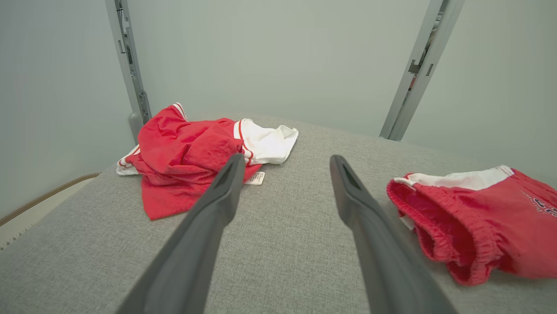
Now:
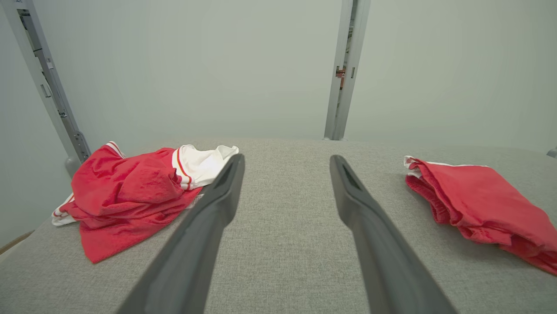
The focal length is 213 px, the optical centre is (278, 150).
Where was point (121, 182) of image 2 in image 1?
[189, 144]
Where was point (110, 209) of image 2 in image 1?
[175, 170]
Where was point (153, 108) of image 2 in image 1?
[212, 78]
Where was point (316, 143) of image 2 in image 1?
[380, 141]
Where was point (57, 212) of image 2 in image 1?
[122, 161]
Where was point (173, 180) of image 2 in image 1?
[239, 152]
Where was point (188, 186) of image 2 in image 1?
[248, 161]
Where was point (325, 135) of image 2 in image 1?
[382, 132]
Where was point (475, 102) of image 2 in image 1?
out of view
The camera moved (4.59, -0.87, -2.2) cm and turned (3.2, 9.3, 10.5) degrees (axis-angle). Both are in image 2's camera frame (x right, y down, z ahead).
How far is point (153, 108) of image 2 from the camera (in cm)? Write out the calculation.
Match in image 1: (212, 78)
Lens distortion: small
With the camera's turn undone = (212, 78) rotated by (-3.2, -9.3, -10.5) degrees = (161, 103)
Shift in x = 161 - 153 = 8 px, too small to triangulate
Depth by eye: about 77.1 cm
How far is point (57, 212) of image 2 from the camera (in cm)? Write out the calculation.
Match in image 1: (122, 161)
Lens distortion: too large to triangulate
Depth by eye: about 26.0 cm
